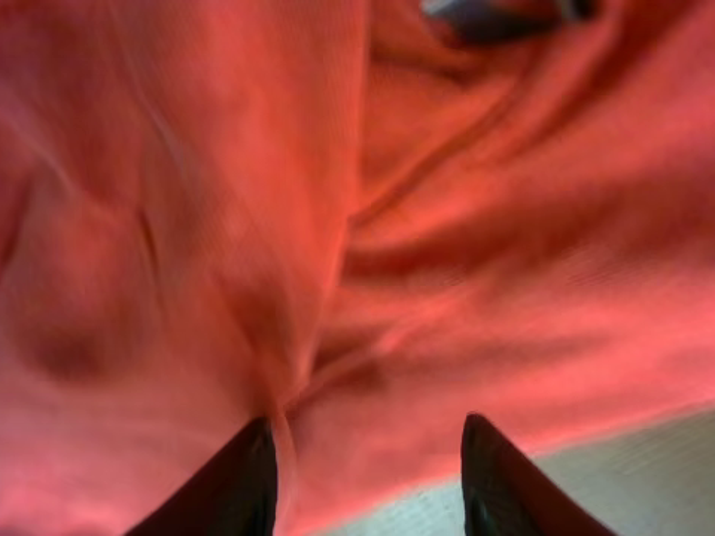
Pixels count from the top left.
- What is the true 3D distance from pixel [663, 320] to pixel [225, 316], in mm? A rough figure will do. Format: JSON
- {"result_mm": 92}
- Is pixel [663, 320] further away from the camera than pixel [382, 347]? Format: JSON
- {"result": false}
- Who's farther from the camera here, pixel [370, 496] or pixel [614, 238]? Format: JSON
- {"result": "pixel [370, 496]"}
